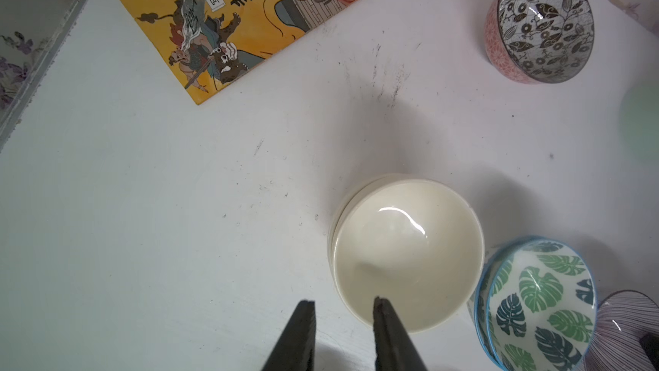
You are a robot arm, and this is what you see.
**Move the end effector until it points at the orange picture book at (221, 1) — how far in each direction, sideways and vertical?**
Left by 117 mm; up by 108 mm.

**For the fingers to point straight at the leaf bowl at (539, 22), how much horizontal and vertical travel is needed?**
Right by 227 mm; up by 93 mm.

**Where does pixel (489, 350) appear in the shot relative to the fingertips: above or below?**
Below.

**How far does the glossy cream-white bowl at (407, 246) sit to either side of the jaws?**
Right by 58 mm.

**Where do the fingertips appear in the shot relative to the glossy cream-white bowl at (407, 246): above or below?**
Below.

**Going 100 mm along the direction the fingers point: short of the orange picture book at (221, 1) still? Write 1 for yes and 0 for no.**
1

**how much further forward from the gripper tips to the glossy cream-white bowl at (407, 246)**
122 mm.

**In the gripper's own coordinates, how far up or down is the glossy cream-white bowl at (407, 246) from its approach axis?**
Down by 85 mm.

